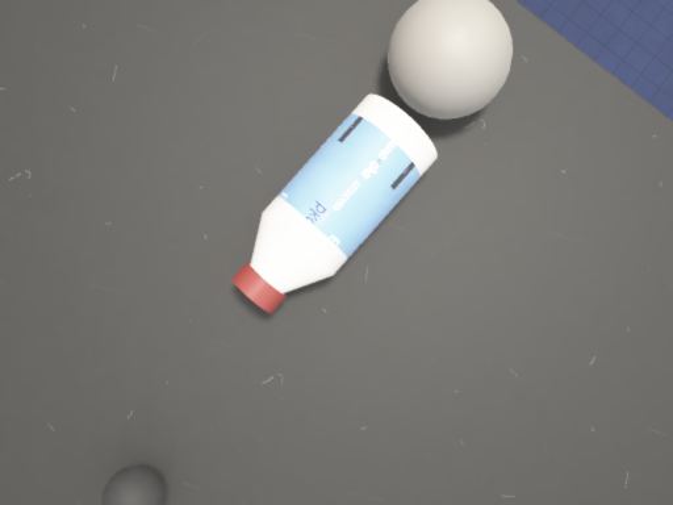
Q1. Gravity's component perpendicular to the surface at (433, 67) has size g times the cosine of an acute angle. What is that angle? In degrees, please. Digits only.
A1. 38

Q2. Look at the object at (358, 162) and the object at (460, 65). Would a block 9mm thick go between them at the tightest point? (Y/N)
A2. Y.

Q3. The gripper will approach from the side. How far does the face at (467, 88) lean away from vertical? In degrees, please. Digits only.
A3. 39

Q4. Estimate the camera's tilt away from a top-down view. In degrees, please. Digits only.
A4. 3

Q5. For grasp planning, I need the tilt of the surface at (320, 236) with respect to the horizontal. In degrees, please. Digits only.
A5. 18

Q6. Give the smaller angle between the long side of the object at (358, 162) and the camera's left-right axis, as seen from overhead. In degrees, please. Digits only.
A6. 48

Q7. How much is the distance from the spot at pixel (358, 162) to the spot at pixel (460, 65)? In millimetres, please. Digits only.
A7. 72

